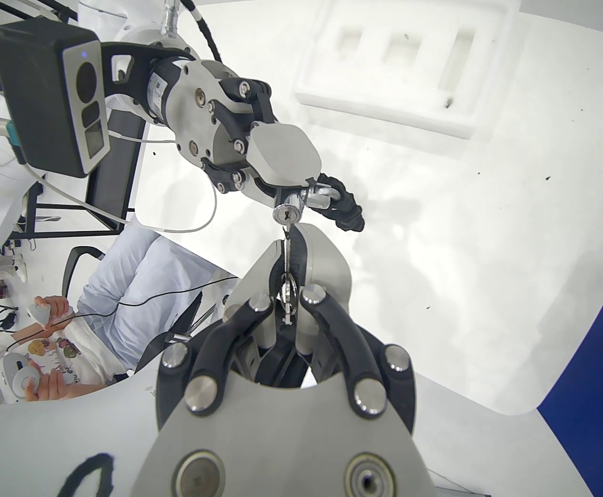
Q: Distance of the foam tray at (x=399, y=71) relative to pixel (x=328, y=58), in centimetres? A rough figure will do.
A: Around 13 cm, point to point.
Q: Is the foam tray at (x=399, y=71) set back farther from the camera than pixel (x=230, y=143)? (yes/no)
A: yes
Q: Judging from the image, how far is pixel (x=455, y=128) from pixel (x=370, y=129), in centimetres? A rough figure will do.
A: Roughly 13 cm.
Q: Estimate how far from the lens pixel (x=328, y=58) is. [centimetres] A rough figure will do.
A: Close to 38 cm.
